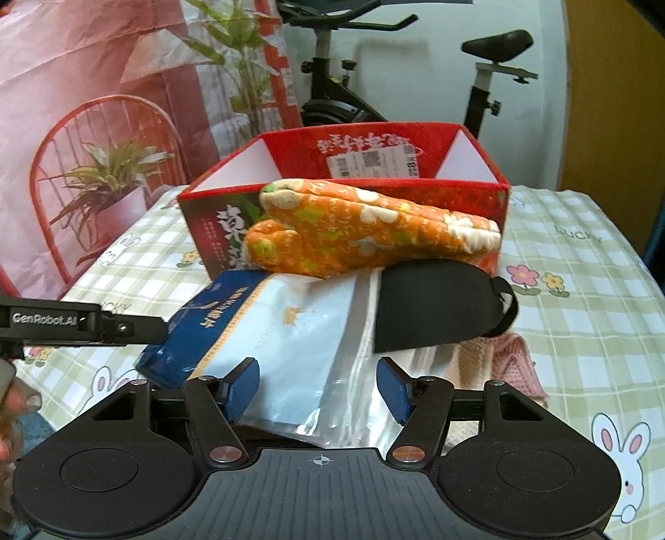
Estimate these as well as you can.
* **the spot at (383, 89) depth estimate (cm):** 113.9
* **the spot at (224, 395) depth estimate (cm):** 9.1
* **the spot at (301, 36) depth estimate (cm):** 97.4
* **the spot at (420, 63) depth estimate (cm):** 97.8
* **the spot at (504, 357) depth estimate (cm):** 20.5
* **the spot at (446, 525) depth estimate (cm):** 3.6
